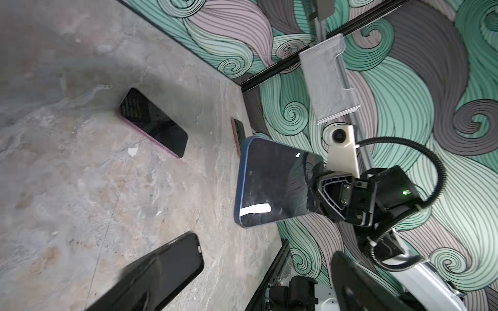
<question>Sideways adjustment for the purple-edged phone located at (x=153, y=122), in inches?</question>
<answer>Left: 7.1in</answer>
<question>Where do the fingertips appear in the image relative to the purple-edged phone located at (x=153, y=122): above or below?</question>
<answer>Below</answer>
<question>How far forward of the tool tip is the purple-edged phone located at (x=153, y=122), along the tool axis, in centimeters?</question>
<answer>28.7cm</answer>
